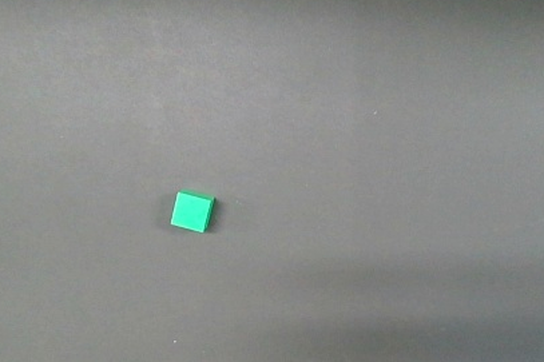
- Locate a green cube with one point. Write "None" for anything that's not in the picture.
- 191,211
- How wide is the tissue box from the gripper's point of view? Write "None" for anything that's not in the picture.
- None
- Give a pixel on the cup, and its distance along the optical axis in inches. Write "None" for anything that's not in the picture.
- None
